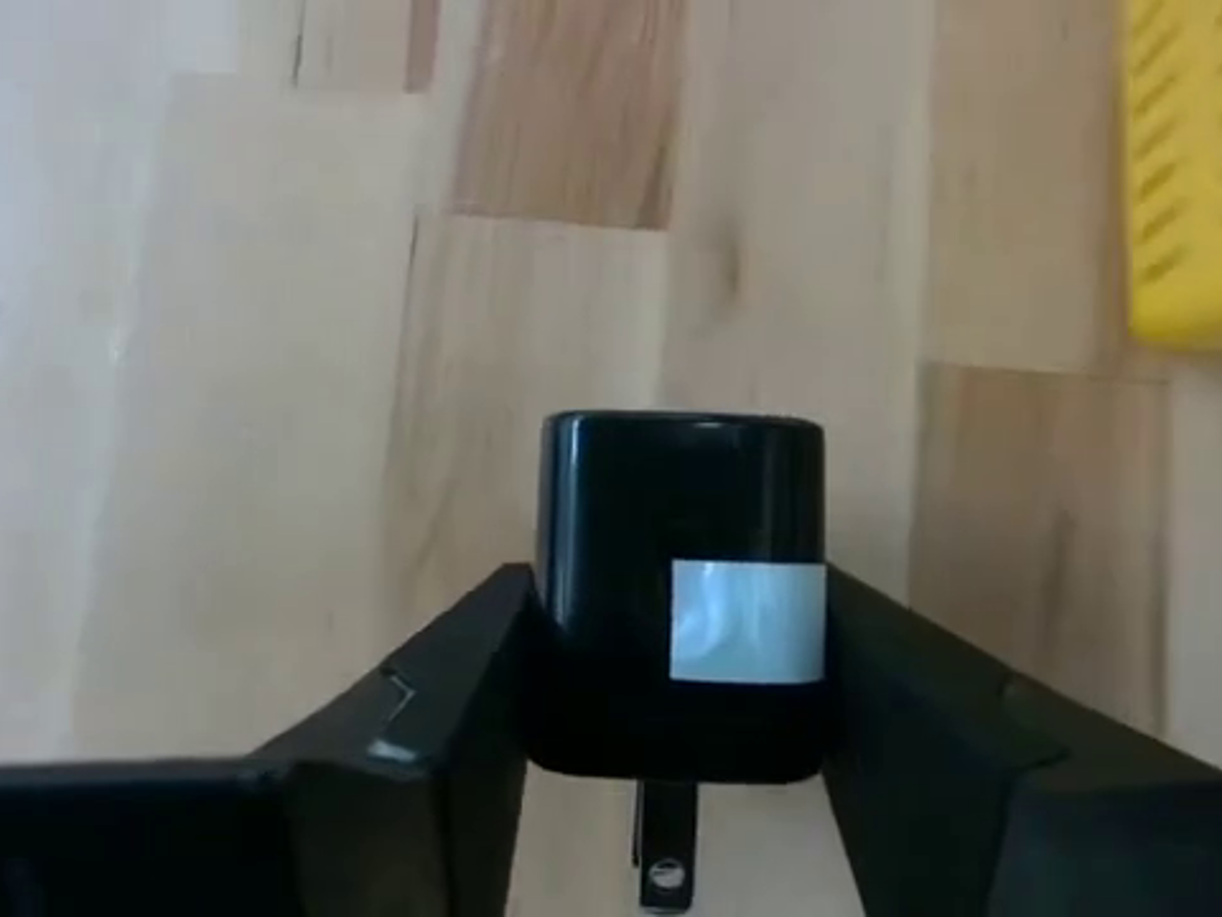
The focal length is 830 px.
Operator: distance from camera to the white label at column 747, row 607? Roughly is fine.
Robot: 9 centimeters from the camera.
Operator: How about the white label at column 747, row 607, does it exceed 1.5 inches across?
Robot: No.
